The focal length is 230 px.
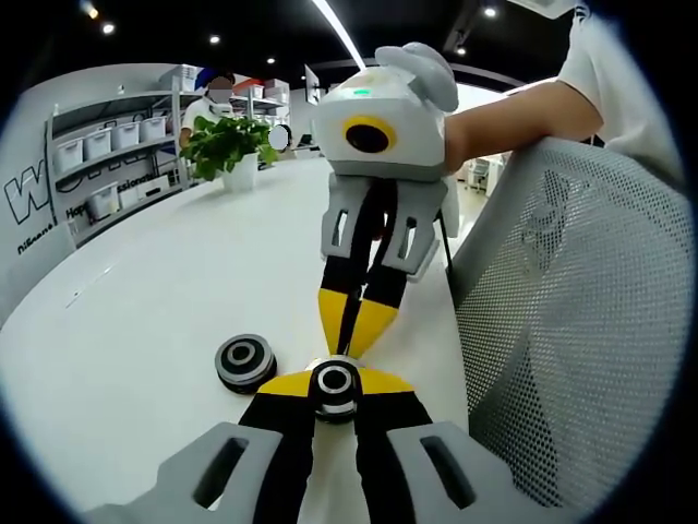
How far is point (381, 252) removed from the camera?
142 mm

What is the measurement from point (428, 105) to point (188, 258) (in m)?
0.36

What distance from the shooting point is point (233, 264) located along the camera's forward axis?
10.89 inches

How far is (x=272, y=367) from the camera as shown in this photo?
0.439 ft

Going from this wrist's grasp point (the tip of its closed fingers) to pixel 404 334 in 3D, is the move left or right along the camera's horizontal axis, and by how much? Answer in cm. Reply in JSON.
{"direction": "right", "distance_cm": 4.3}

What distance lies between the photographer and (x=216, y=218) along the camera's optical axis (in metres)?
0.46

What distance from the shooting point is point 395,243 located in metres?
0.14

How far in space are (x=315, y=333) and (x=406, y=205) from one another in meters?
0.12

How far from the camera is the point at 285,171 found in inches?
40.97

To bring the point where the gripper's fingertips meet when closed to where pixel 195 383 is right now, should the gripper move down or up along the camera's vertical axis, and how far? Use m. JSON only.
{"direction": "down", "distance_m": 0.028}

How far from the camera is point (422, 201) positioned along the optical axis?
0.14m

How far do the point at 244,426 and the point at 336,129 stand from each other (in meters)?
0.13

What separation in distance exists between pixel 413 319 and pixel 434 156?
0.433 ft

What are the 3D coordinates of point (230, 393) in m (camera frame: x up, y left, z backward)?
(-0.087, 0.078, -0.126)

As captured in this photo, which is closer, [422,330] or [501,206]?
[422,330]

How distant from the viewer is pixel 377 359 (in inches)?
6.07

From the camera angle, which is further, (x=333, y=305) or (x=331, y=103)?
(x=333, y=305)

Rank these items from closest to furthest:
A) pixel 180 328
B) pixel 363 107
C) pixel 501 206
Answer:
1. pixel 363 107
2. pixel 180 328
3. pixel 501 206

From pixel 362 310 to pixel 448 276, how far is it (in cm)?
16.0

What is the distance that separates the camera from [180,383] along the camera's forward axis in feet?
0.41

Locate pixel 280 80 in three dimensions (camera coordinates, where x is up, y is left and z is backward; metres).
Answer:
(4.233, 1.472, -3.853)

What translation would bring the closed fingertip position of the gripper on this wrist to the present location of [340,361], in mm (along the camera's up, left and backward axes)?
(0, 6, -16)

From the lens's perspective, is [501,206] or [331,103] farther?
[501,206]

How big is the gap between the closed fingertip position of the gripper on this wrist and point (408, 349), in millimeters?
63

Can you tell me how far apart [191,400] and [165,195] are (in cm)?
268.1

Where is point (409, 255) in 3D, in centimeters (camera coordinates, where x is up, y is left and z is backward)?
(0.6, -3.8, -13.4)

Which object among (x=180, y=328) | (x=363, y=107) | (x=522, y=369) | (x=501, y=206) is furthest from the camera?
(x=501, y=206)
